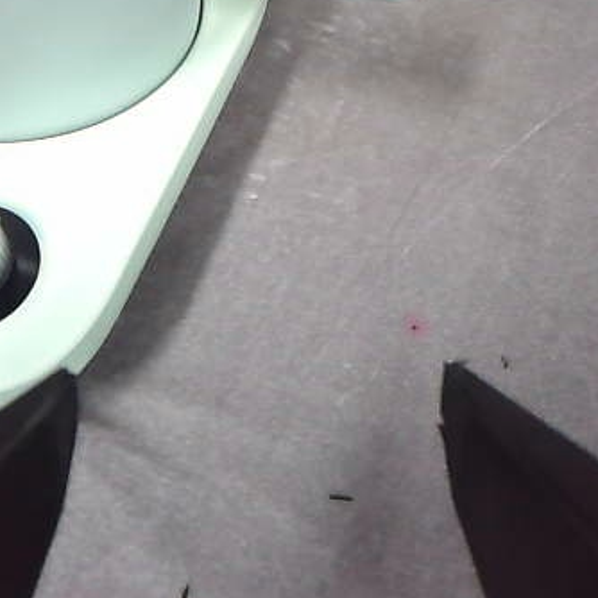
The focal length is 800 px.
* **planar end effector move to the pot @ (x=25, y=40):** left: 76 millimeters, up: 25 millimeters
